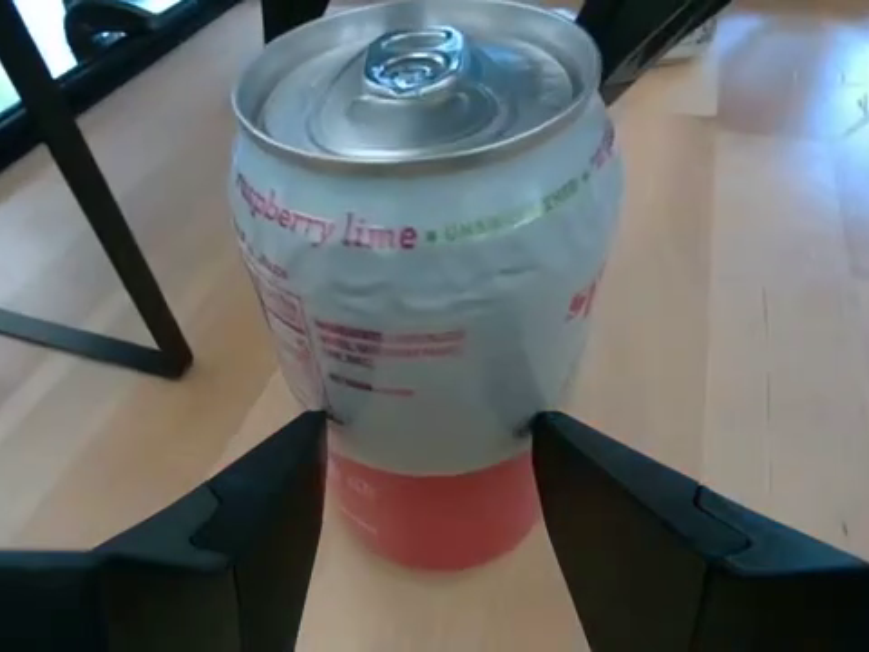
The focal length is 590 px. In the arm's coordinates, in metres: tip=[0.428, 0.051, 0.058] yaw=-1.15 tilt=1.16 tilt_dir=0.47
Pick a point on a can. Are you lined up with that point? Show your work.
Can: at (422, 272)
Going straight down, the gripper lands at: (428, 434)
Gap right in the image ≈ 0.001 m
Gap up in the image ≈ -0.003 m
Image right, in the arm's axes = (cos(yaw), sin(yaw)) = (cos(-1.15), sin(-1.15)) = (0.408, -0.913)
Image up, in the arm's axes = (-sin(yaw), cos(yaw)) = (0.913, 0.408)
Move = gap right · image right + gap up · image up = 0.001 · (0.408, -0.913) + (-0.003) · (0.913, 0.408) = (-0.002, -0.002) m
New position = tip + move = (0.428, 0.051) + (-0.002, -0.002) = (0.426, 0.049) m
Length of the move = √((-0.002)² + (-0.002)²) = 0.003 m
Lined up (within 0.02 m)? 0.003 < 0.02, so yes
